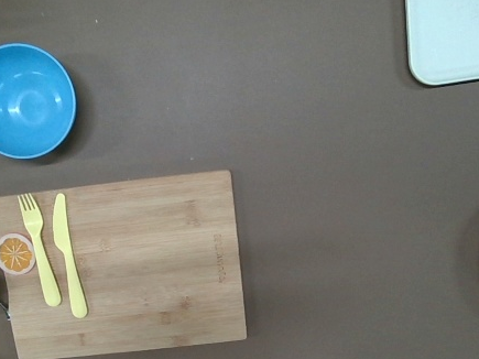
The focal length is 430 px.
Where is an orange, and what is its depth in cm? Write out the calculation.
Location: (13, 251)
Endpoints: (14, 234), (14, 274)
Span in the image = 274 - 234 = 40 px
Actual span ≈ 5.7 cm
Depth = focal length * actual span / span in the image = 430 * 5.7 / 40 = 61.3 cm
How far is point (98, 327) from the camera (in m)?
0.60
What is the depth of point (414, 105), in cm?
55.5
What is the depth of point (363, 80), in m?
0.55
